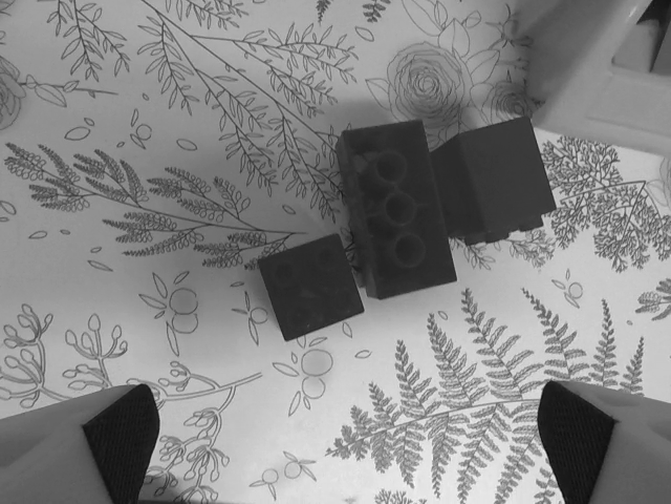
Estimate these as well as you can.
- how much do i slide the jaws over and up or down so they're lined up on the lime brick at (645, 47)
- 12.0 cm right and 7.5 cm up
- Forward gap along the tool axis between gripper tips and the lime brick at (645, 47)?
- 11.2 cm
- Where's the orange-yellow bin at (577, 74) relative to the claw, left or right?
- right
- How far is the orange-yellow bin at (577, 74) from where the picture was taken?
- 14.5 cm
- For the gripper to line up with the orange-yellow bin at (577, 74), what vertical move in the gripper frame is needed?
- 6.6 cm up
